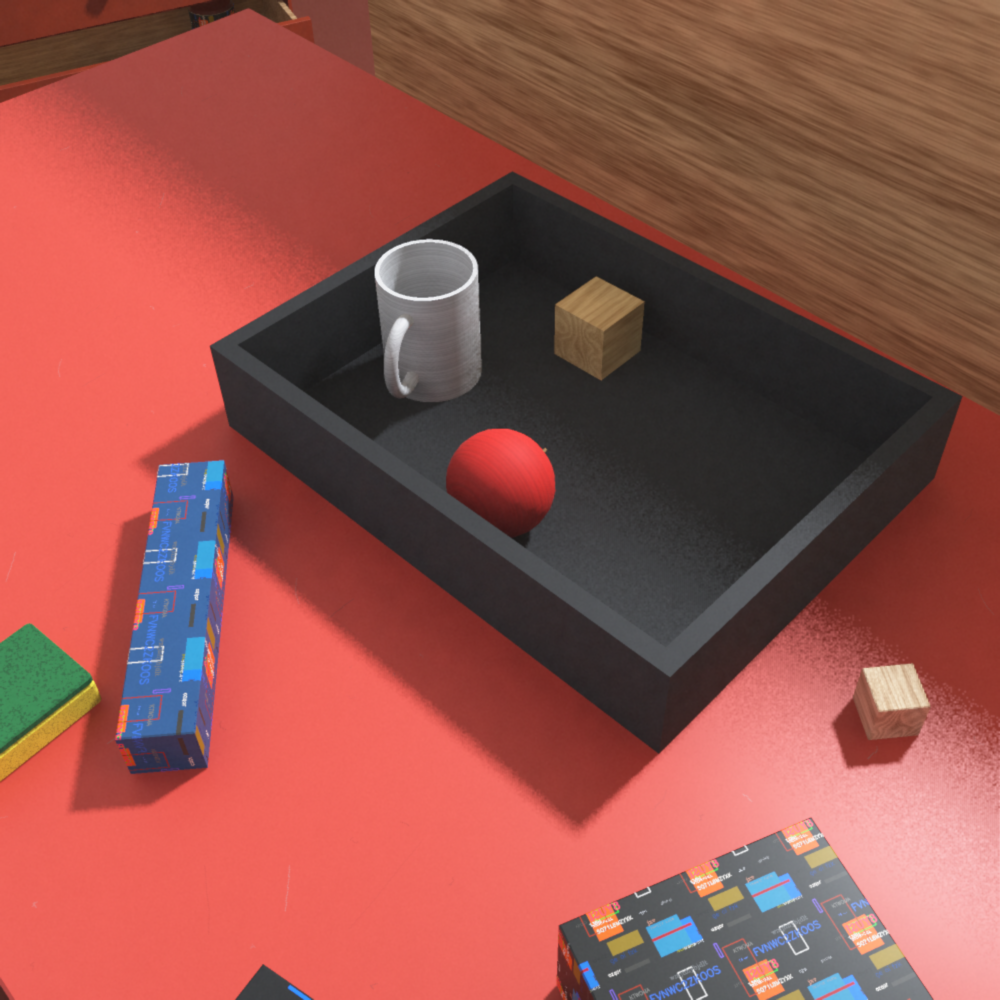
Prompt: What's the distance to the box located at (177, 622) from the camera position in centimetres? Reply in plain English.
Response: The box located at (177, 622) sits about 70.7 cm away.

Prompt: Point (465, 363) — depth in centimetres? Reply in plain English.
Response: 87.4 cm from the camera.

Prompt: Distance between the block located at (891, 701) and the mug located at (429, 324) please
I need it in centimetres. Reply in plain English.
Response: It comes to 39.1 cm.

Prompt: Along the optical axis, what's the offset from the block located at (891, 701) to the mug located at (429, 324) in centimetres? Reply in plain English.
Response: 16.6 cm more distance.

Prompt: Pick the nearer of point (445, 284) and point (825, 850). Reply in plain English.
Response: Point (825, 850) is in front.

